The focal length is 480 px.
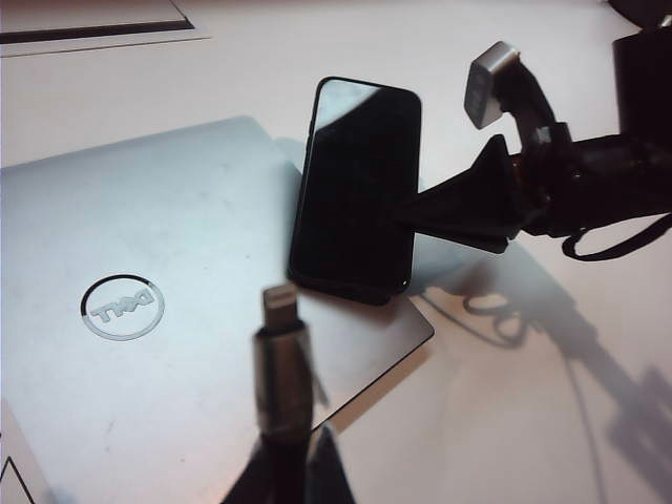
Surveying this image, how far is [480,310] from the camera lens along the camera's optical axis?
1.251ft

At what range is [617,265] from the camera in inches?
19.27

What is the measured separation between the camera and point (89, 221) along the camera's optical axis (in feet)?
0.92

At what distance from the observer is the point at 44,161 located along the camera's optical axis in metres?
0.29

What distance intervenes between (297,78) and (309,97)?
28 mm

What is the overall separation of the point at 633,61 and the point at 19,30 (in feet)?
1.47

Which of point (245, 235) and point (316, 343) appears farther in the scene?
point (245, 235)

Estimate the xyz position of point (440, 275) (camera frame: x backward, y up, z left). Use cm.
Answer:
(-38.8, -1.8, -7.8)

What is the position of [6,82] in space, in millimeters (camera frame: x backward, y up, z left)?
(-344, 124, 245)

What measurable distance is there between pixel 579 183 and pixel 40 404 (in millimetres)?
307

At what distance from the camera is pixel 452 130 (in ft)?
1.73

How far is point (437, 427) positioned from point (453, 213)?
0.455 ft

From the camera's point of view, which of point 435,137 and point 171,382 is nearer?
point 171,382

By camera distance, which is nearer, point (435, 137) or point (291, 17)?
point (435, 137)

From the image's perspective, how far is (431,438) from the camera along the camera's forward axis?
30.0 cm

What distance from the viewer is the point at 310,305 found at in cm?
30.3

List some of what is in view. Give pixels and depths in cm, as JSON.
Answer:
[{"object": "phone", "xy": [357, 188], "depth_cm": 33.0}]

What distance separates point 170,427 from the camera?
0.761 feet
